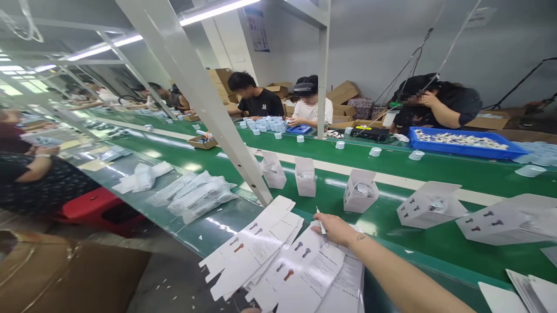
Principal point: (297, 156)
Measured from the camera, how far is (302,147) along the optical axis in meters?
1.07

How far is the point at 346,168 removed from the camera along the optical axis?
30.42 inches

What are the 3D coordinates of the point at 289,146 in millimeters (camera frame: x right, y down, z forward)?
(-61, -102, 1113)

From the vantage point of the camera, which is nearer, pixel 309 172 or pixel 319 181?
pixel 309 172

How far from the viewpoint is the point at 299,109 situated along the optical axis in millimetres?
1344

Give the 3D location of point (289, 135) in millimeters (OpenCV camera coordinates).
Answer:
(-64, -220, 1118)

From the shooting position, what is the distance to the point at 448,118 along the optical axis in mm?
897

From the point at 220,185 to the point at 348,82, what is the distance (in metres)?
3.46

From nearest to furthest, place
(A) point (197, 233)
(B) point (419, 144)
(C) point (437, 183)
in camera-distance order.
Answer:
(C) point (437, 183), (A) point (197, 233), (B) point (419, 144)

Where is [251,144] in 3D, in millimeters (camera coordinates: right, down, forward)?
(-448, -158, 1341)

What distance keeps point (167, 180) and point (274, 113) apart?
1.23 metres

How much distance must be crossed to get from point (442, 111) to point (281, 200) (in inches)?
47.86

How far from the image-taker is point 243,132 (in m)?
1.39

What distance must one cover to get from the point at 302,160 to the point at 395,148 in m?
0.73

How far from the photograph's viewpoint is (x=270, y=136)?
118.7 centimetres

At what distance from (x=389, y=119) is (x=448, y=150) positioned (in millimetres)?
398

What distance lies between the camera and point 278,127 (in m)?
1.17

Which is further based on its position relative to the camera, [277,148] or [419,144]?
[277,148]

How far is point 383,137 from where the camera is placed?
0.99 metres

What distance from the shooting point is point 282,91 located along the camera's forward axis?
313.3cm

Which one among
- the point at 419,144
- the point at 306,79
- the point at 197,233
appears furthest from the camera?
the point at 306,79

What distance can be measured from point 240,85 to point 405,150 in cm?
152.4

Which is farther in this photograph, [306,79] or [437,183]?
[306,79]
